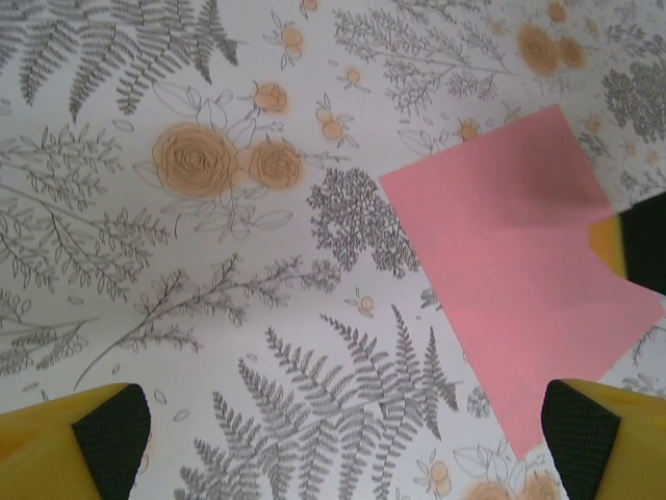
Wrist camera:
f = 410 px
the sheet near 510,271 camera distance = 26.9 centimetres
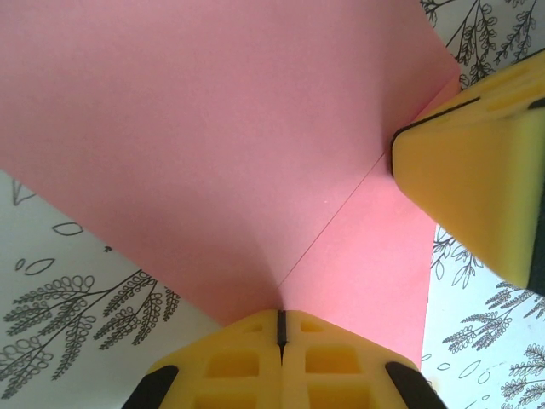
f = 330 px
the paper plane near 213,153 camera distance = 7.7 centimetres
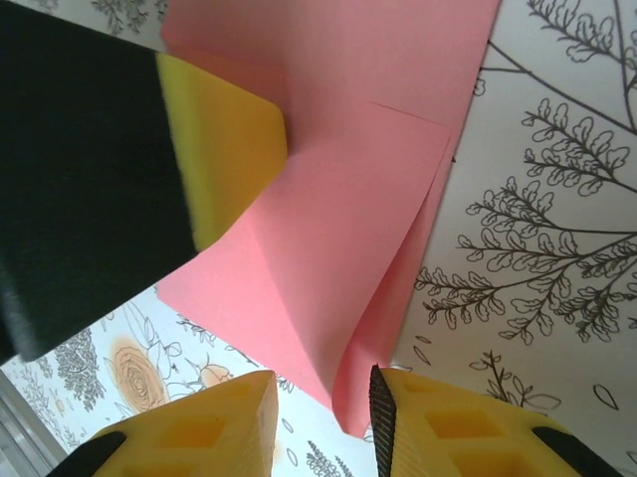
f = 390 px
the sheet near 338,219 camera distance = 10.1 centimetres
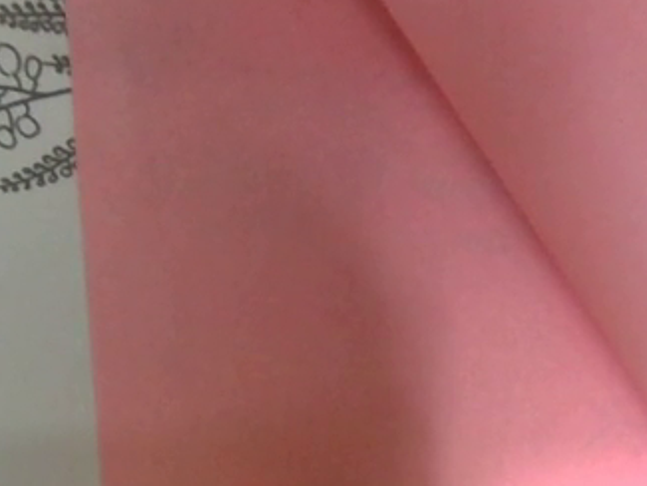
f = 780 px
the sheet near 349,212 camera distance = 8.0 centimetres
